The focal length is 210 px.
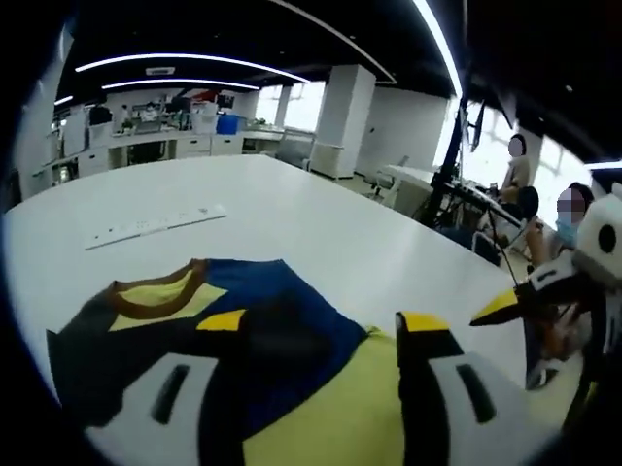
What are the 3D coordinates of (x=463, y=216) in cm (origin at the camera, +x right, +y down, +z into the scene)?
(135.9, -13.3, 161.8)

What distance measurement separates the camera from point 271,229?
0.35m

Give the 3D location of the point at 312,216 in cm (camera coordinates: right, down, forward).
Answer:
(-1.7, -2.9, 43.5)

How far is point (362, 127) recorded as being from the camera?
414.8cm

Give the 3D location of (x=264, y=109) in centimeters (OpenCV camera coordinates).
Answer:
(-179.9, -390.9, 566.8)

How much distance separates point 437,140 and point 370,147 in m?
1.68

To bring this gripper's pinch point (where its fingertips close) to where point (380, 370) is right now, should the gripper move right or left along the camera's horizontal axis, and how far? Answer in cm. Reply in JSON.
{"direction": "right", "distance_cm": 5.9}

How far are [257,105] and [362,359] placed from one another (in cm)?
740.4

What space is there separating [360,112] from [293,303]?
4598mm

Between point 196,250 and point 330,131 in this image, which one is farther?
point 330,131

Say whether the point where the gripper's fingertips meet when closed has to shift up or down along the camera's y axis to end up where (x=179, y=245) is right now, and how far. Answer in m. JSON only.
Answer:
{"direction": "up", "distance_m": 0.028}

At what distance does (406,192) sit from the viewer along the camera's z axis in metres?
2.27

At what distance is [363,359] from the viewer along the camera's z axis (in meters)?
0.16

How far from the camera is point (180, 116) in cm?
380.0

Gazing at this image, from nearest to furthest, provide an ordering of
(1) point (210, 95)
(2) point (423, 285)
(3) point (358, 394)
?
1. (3) point (358, 394)
2. (2) point (423, 285)
3. (1) point (210, 95)

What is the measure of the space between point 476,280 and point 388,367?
31.3cm

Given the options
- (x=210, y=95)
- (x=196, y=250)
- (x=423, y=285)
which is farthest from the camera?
(x=210, y=95)

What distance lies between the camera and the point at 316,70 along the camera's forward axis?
13.563ft

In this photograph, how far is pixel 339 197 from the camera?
0.60 metres

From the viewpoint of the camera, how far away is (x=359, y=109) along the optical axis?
12.510 ft

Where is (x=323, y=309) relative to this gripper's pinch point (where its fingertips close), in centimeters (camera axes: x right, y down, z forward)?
(0.5, 3.3, 8.1)

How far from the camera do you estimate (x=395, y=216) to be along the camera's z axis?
21.71 inches

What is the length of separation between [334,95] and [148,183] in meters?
4.43

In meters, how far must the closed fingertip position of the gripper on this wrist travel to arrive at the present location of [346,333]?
0.08

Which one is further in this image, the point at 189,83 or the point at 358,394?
the point at 189,83

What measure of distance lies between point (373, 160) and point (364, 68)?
7.522ft

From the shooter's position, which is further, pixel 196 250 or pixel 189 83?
pixel 189 83
